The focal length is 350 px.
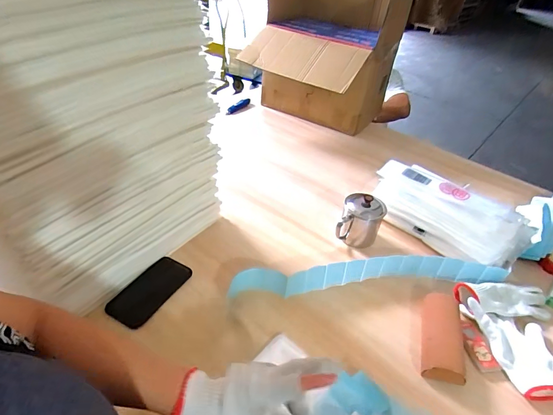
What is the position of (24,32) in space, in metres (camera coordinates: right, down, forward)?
(-0.230, -0.160, 0.323)

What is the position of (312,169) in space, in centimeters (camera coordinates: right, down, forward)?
(10.4, -10.8, 101.3)

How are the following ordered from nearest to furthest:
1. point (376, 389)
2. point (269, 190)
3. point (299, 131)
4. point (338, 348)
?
point (376, 389)
point (338, 348)
point (269, 190)
point (299, 131)

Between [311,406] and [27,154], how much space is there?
48.3 cm

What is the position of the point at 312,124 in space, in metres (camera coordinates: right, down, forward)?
(0.127, -0.295, 1.251)

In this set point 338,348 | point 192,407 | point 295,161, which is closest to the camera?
point 192,407

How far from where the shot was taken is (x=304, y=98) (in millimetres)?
1241

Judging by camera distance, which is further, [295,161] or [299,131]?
[299,131]

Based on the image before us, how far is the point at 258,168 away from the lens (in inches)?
39.66

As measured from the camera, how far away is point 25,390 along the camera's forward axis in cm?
20.7

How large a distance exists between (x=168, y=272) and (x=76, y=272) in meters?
0.172

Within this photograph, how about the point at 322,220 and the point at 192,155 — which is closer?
the point at 192,155

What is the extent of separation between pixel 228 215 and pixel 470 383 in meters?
0.563

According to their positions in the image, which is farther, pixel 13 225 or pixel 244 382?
pixel 13 225

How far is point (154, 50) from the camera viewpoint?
474 mm

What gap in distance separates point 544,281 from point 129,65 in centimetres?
89.4

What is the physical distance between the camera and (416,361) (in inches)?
23.36

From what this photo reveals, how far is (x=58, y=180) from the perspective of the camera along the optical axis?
1.438ft

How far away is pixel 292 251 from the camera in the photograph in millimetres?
767

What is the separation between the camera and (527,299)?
2.257 ft

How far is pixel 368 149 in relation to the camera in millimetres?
1150

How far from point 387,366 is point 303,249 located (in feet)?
0.930

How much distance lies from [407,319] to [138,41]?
620 mm
